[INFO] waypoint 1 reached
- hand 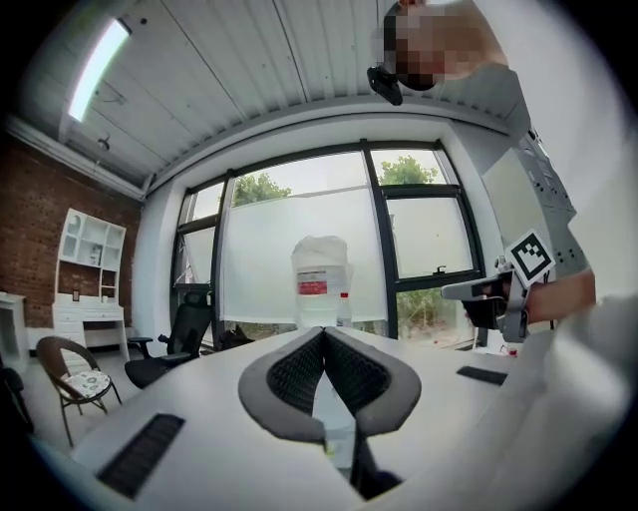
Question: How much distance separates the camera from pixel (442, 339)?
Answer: 102.4 cm

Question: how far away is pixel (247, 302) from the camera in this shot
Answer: 138.1 cm

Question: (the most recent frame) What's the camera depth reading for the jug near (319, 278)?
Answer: 63.2 cm

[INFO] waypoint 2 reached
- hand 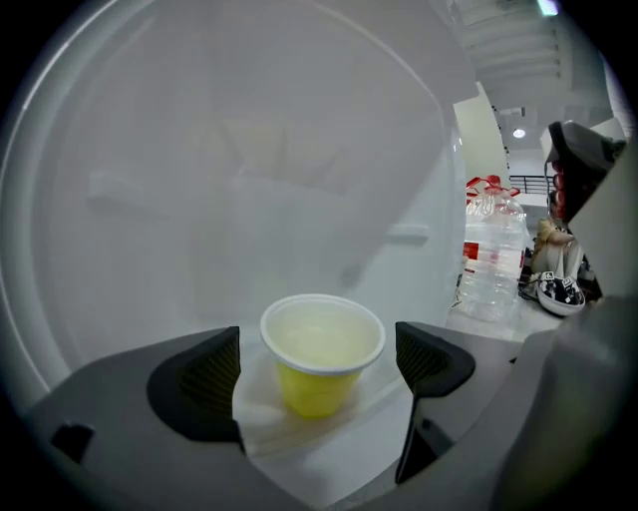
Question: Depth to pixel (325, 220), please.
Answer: 21.9 cm

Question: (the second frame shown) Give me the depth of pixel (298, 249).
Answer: 22.0 cm

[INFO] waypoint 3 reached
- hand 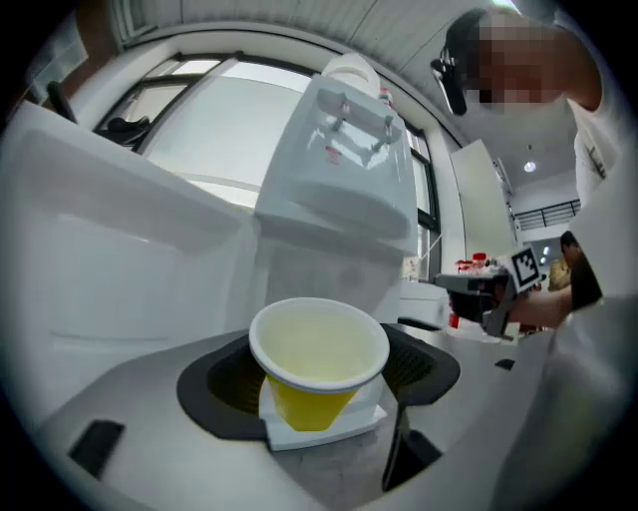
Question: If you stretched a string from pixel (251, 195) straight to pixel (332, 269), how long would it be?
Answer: 81.1 cm

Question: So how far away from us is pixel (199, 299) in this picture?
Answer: 14.1 cm

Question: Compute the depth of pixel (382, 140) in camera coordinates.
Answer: 27.6 cm

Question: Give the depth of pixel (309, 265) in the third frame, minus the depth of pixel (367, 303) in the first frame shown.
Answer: -94.5 cm

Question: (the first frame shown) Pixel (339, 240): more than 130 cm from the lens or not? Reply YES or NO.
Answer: NO

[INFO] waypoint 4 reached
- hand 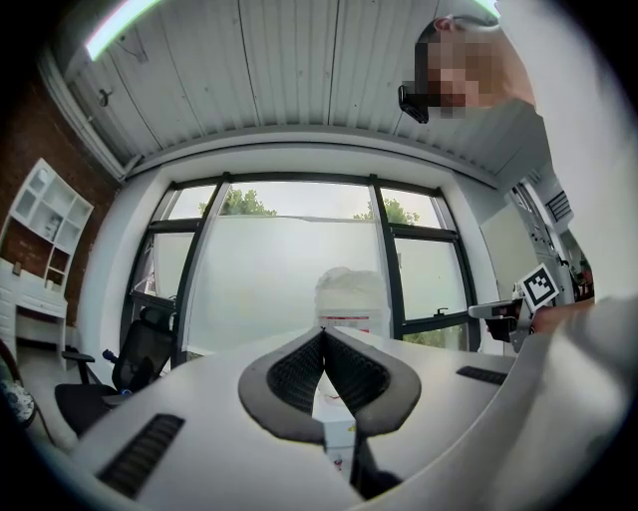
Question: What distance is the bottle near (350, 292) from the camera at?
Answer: 47.2 cm

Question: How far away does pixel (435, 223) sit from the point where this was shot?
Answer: 144.5 cm

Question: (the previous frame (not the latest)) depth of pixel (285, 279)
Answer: 21.8 cm

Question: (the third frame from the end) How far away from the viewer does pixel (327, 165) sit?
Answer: 19.9 cm

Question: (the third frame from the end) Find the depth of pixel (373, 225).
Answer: 19.5 cm

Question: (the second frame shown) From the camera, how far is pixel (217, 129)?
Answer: 13.9 cm

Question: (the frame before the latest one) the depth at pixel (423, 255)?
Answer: 134.2 cm

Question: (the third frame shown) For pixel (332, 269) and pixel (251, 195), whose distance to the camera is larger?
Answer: Pixel (251, 195)

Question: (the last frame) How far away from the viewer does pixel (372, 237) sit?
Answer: 131.3 cm

